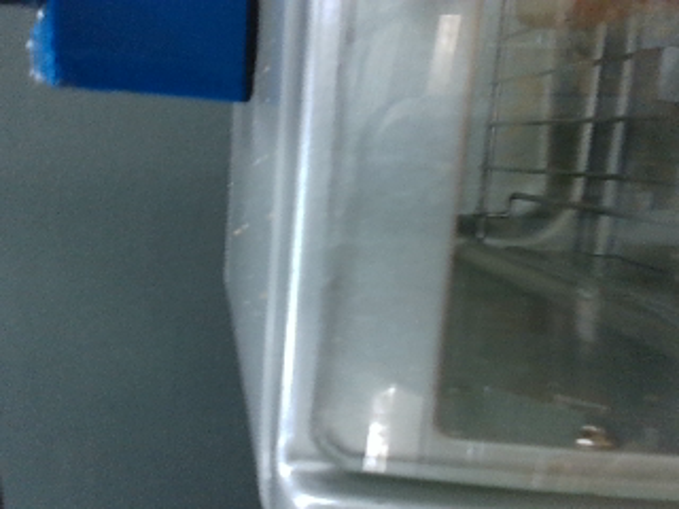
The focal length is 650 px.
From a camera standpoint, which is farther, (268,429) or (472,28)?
(268,429)

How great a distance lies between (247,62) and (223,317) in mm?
416

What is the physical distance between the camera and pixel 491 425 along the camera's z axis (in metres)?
0.10

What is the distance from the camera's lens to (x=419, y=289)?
0.09m

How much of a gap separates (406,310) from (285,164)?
29mm

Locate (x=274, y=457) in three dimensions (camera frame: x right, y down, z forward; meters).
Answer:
(-0.012, 0.032, 0.103)

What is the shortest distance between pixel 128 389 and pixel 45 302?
0.10 metres

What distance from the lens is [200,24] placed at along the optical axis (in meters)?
0.13

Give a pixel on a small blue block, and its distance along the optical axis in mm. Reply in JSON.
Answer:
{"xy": [138, 49], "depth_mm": 128}

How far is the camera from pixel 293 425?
0.10 metres

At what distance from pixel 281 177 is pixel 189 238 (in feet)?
1.37

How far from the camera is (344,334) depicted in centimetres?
9.5

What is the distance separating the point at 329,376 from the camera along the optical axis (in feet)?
0.32

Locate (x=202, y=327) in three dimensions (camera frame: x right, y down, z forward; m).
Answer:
(-0.122, 0.061, 0.536)

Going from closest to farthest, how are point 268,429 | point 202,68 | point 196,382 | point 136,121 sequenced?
point 268,429
point 202,68
point 136,121
point 196,382

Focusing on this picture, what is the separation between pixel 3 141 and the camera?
0.46 meters

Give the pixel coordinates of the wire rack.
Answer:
(563, 149)

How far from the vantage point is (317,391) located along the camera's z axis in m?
0.10

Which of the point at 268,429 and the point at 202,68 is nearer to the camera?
the point at 268,429
